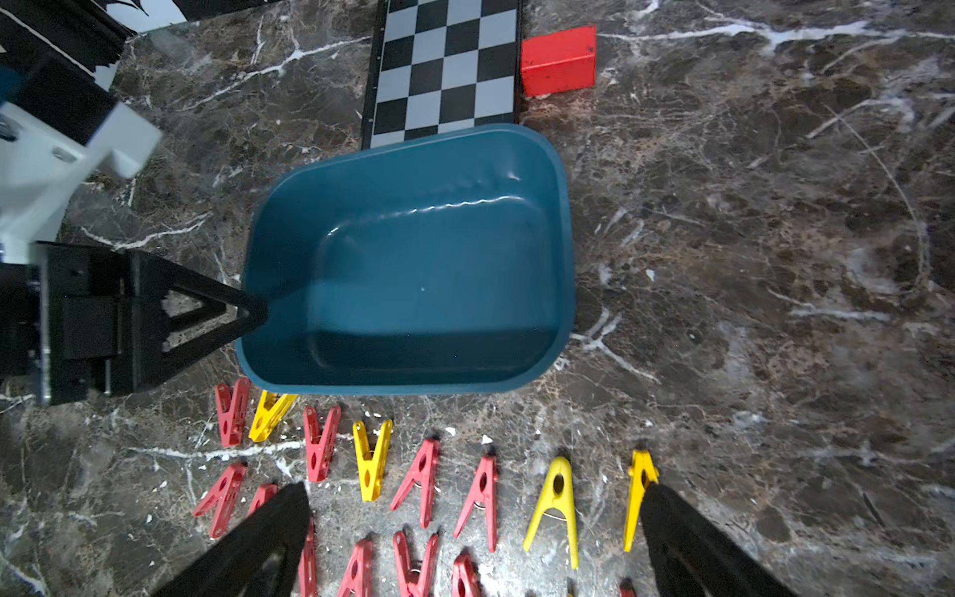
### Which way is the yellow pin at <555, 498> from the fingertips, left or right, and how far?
right 0.053 m

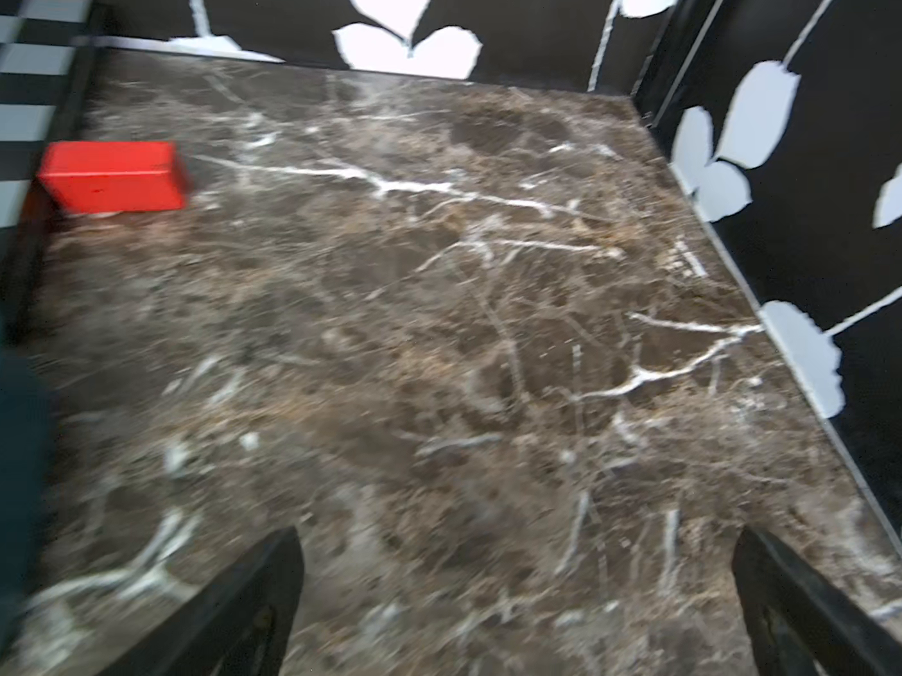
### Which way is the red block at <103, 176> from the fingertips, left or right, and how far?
left 0.240 m

